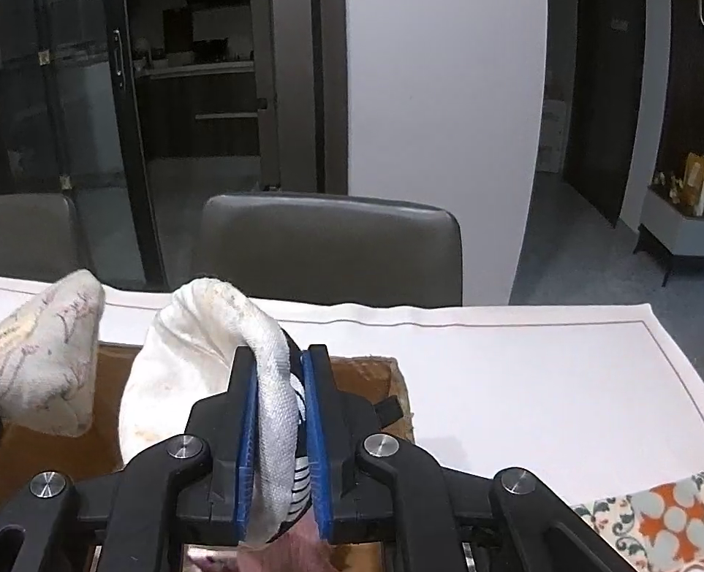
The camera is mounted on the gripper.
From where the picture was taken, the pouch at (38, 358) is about 0.123 meters away.
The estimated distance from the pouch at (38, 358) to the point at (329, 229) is 0.482 meters.
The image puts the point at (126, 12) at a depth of 1.117 meters.
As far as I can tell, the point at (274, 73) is 1.369 meters from the camera.
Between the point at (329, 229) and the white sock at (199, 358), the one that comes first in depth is the white sock at (199, 358).
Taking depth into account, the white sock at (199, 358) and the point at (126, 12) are 1.487 meters apart.
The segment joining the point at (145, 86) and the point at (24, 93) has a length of 1.851 meters.
